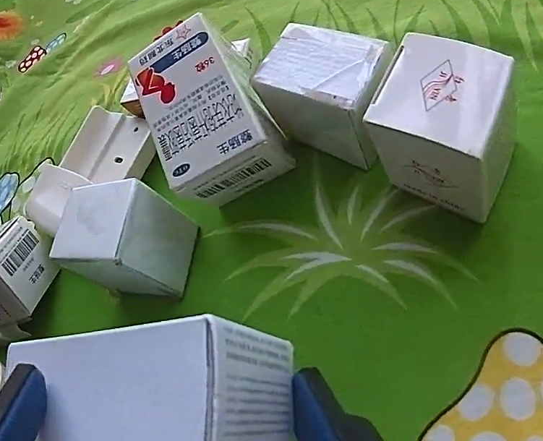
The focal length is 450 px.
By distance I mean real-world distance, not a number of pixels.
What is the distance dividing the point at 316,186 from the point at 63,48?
11.44 inches

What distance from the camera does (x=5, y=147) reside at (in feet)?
1.037

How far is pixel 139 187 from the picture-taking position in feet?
0.528

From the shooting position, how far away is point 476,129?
0.115 m

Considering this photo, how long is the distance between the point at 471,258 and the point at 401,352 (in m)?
0.040

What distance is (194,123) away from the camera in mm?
161

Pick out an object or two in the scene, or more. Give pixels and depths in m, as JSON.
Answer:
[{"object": "long pale grey-blue box", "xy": [161, 408], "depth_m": 0.092}]

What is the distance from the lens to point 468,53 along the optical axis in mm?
124

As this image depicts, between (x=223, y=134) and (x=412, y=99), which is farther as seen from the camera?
(x=223, y=134)

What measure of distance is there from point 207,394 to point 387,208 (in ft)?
0.333

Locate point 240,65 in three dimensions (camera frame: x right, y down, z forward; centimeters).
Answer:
(-1.1, -6.5, 18.0)

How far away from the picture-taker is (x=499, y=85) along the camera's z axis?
0.381 ft

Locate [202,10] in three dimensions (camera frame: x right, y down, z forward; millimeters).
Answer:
(-40, -141, 274)

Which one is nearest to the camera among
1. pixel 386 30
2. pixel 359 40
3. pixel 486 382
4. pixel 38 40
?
pixel 486 382

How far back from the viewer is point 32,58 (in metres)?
0.375

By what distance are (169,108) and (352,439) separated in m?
0.132

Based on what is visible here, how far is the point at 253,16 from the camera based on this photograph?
0.805ft

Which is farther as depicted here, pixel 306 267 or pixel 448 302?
pixel 306 267
